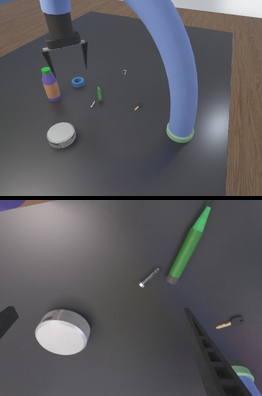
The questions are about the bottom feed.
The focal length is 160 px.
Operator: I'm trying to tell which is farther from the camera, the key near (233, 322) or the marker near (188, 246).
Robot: the key
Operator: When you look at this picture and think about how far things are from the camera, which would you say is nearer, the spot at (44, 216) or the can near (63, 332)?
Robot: the spot at (44, 216)
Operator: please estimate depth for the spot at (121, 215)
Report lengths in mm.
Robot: ~199 millimeters
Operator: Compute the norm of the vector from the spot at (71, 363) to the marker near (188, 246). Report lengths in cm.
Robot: ~33.8 centimeters
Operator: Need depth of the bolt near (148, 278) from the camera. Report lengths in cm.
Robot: ~24.0 centimeters
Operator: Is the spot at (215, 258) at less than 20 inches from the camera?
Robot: yes
